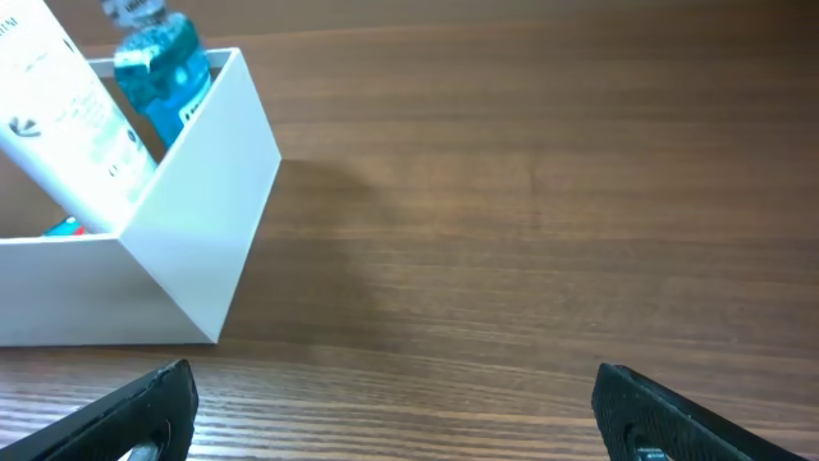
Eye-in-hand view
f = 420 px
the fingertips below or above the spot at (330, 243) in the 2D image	below
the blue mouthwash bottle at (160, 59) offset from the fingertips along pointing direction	178mm
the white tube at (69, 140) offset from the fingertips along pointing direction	110mm
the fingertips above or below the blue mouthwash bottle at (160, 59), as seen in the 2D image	below
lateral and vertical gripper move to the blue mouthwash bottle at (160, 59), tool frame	140mm left, 62mm up
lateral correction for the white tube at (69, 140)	left
